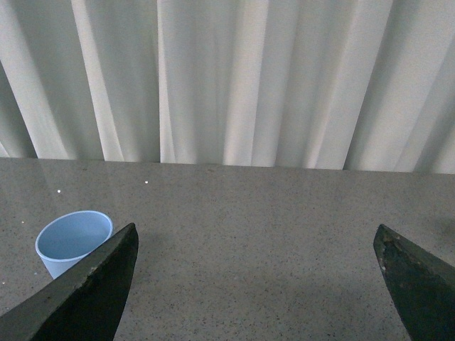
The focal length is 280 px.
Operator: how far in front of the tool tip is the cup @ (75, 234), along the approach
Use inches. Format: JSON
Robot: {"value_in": 7.8}
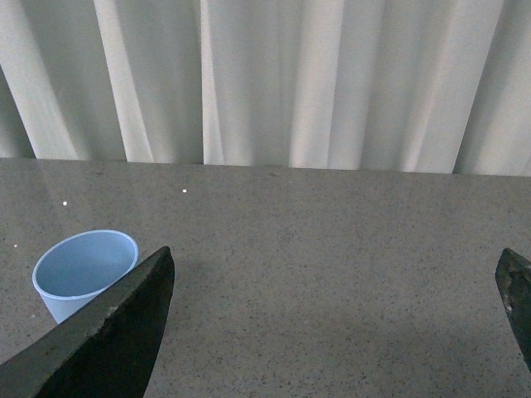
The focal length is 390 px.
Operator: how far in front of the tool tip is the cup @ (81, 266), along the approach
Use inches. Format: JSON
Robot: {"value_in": 7.7}
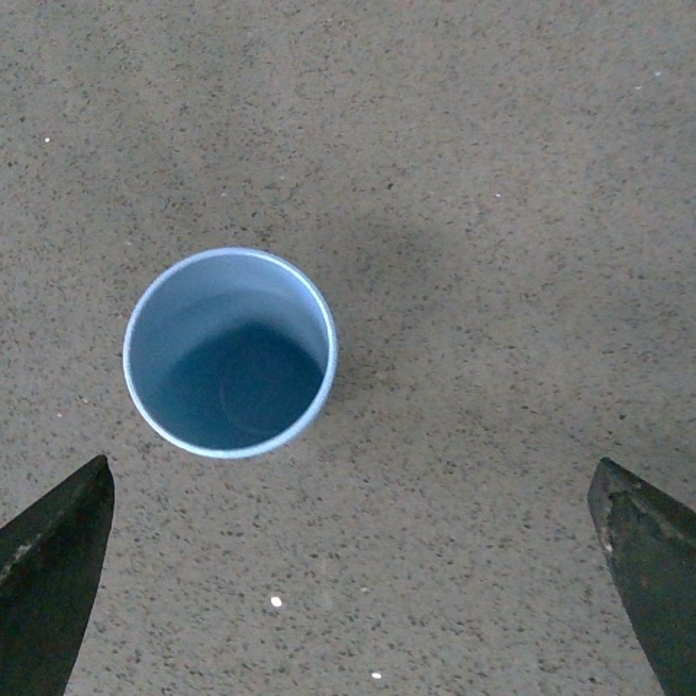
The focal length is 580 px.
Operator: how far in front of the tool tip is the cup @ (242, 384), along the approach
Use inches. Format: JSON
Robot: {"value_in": 7.0}
